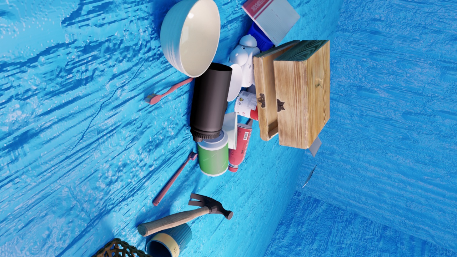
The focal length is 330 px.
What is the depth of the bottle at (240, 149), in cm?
119.0
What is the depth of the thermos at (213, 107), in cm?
82.3
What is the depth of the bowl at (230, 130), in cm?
100.6
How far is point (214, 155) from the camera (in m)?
0.901
